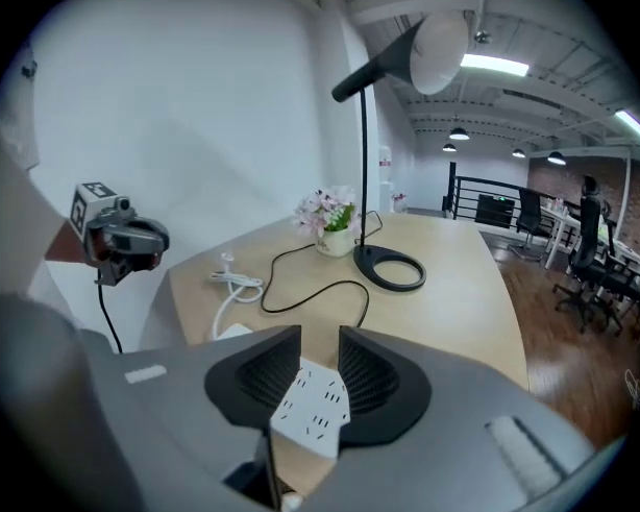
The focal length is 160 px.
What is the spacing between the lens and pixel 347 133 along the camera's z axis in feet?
3.343

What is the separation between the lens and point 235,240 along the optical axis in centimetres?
68.3

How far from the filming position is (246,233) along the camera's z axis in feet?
2.491

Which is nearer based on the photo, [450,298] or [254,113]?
[450,298]

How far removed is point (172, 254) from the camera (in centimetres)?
50.1

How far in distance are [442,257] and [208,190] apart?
0.903 m

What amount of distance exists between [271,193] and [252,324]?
0.754 m

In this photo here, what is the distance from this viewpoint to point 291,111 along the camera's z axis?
2.488 feet

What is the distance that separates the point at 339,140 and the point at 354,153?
0.170m

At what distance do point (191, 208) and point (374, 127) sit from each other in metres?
1.606

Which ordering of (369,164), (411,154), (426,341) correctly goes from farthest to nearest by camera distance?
(411,154) > (369,164) > (426,341)

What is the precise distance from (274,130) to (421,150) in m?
5.791

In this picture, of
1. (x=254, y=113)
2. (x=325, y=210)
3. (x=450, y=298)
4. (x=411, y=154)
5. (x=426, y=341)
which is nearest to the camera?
(x=426, y=341)

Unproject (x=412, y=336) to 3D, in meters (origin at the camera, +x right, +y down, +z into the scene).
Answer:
(0.146, 0.129, 0.215)

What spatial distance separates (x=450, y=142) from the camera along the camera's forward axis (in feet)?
11.529

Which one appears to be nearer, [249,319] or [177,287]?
[249,319]

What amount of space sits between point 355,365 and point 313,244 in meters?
0.474

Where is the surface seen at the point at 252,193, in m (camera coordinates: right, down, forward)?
(-0.347, -0.321, 0.739)

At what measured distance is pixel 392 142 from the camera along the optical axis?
292.6 centimetres

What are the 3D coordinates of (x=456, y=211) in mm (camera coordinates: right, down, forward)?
(2597, -835, 2381)

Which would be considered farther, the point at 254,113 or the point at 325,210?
the point at 254,113

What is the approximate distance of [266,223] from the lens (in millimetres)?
851

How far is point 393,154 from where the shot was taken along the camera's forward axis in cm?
307.9
